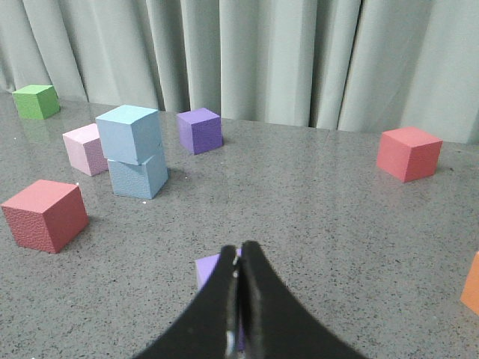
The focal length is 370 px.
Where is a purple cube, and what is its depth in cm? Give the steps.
Location: (198, 125)
Opposite edges: (195, 110), (205, 151)
Size in the image = sqrt((205 - 195)**2 + (151 - 110)**2) = 42 px
Actual size ~ 7.7 cm
Depth = focal length * actual size / size in the image = 370 * 7.7 / 42 = 67.8 cm
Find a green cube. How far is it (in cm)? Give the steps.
Location: (35, 100)
Opposite edges: (32, 84), (39, 118)
Size in the image = sqrt((39 - 32)**2 + (118 - 84)**2) = 35 px
Actual size ~ 7.9 cm
Depth = focal length * actual size / size in the image = 370 * 7.9 / 35 = 83.5 cm
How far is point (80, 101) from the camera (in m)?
0.932
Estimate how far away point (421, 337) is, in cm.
33.4
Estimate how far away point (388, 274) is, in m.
0.401
